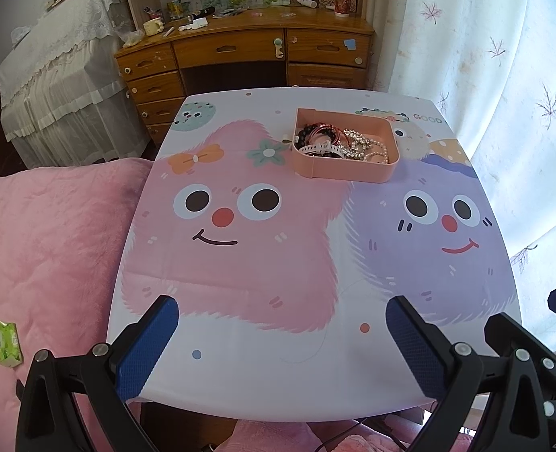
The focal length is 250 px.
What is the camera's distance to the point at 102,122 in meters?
1.047

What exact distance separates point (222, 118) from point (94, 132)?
121.1 centimetres

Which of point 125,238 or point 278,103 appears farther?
point 125,238

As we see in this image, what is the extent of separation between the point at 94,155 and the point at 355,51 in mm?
1642

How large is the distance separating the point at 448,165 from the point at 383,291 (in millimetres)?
313

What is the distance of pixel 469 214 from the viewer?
1.146 ft

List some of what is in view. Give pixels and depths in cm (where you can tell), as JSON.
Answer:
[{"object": "tray", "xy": [346, 169], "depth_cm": 37.2}, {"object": "wooden desk", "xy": [245, 49], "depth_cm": 83.2}, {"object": "pale curtain", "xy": [531, 89]}, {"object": "small green packet", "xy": [7, 343]}, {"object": "pink quilt", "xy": [44, 250]}]

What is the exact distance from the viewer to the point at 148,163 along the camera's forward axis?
28.23 inches

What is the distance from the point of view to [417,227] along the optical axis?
0.345m

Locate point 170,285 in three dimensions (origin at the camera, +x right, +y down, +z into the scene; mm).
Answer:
(-155, 86, 324)

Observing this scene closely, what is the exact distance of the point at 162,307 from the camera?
9.1 cm

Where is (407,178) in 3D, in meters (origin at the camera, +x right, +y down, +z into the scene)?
(0.232, -0.085, 0.393)

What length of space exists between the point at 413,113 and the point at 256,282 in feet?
1.737

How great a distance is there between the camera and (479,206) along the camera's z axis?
1.170 feet

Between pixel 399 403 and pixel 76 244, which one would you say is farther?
pixel 76 244

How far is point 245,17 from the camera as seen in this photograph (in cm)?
81.6

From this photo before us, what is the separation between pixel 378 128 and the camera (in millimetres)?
429
